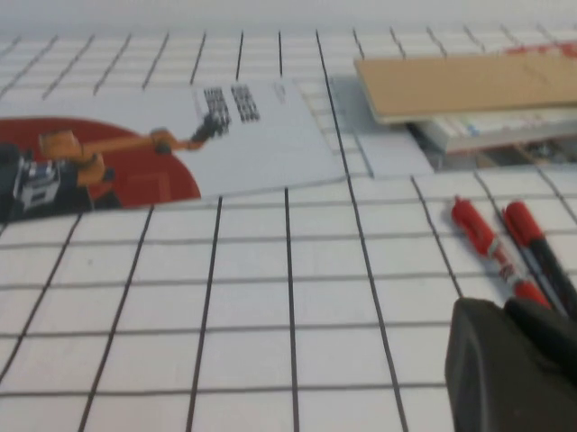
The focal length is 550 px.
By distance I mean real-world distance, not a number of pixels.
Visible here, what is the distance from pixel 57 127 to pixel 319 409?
382 millimetres

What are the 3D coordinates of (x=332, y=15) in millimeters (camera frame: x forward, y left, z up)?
(741, -57, 277)

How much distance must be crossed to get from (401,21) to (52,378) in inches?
25.46

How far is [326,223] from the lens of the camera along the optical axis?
378mm

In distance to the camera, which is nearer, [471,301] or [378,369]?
[471,301]

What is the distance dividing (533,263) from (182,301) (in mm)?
213

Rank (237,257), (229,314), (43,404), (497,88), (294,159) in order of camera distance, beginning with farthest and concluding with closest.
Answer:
1. (497,88)
2. (294,159)
3. (237,257)
4. (229,314)
5. (43,404)

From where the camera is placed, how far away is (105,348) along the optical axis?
11.45 inches

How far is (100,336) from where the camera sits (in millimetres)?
298

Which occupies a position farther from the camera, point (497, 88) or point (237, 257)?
point (497, 88)

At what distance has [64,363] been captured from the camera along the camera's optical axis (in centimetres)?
28.3

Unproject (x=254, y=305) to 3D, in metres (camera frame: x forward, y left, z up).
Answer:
(0.314, 0.020, -0.049)

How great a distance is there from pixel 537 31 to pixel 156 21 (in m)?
0.50

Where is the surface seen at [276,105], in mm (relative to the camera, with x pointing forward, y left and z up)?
(539, 14, 114)

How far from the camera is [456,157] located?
44.9cm

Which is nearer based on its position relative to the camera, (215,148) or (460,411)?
(460,411)

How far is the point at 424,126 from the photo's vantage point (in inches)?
18.91

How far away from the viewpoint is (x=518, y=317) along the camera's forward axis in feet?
0.34

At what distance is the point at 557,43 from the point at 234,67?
40.0 centimetres

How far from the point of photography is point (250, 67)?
0.64m

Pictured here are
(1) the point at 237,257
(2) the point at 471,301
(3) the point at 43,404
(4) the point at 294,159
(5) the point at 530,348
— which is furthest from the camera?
(4) the point at 294,159

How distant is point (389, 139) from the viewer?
477 mm

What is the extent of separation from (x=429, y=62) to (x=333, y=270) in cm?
31.4
